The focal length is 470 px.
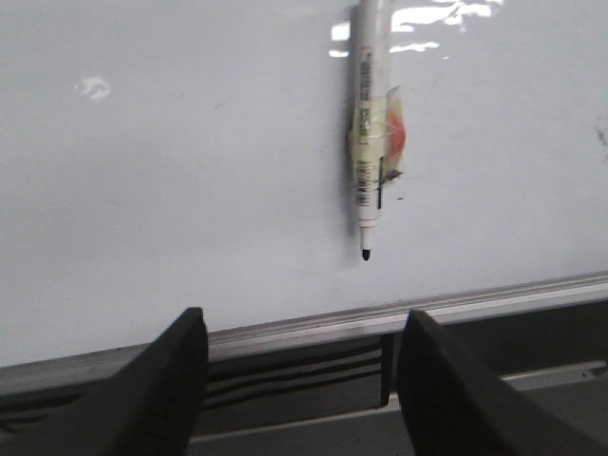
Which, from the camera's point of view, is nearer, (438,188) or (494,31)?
(494,31)

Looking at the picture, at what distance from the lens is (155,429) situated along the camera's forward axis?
0.07 metres

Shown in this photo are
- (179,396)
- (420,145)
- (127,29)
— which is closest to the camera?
(179,396)

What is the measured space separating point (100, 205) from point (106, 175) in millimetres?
18

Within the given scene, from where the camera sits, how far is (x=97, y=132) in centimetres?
24.4

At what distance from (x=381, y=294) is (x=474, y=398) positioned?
214 millimetres

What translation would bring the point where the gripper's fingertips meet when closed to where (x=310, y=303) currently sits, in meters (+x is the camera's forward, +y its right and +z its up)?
(0.173, 0.004, -0.025)

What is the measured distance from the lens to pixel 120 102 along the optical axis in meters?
0.24

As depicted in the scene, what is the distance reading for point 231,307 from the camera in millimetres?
285

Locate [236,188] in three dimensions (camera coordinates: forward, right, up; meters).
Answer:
(0.257, -0.038, 0.011)

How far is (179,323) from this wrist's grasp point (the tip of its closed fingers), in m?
0.03

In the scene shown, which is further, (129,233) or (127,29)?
(129,233)

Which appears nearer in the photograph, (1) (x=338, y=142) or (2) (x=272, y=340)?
(1) (x=338, y=142)

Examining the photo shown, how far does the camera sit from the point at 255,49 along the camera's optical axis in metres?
0.23

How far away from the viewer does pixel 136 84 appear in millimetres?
236

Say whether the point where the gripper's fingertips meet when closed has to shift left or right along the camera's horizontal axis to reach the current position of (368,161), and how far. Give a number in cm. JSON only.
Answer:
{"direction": "right", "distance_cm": 3.2}

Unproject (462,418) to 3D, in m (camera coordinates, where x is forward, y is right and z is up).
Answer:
(0.076, 0.025, -0.034)

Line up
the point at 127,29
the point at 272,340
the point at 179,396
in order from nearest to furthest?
the point at 179,396, the point at 127,29, the point at 272,340

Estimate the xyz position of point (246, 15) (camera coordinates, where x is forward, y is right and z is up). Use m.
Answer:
(0.226, -0.028, 0.093)

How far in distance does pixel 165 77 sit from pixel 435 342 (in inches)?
7.60

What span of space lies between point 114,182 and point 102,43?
0.232 ft

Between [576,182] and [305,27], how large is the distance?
172 millimetres

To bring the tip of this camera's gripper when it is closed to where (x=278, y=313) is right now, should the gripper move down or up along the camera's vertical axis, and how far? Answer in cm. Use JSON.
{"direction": "down", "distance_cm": 3.2}

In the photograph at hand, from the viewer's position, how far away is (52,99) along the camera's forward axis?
237 mm

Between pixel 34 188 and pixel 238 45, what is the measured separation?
0.440 feet

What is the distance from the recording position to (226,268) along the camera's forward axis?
10.82 inches

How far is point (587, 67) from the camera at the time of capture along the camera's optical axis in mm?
241
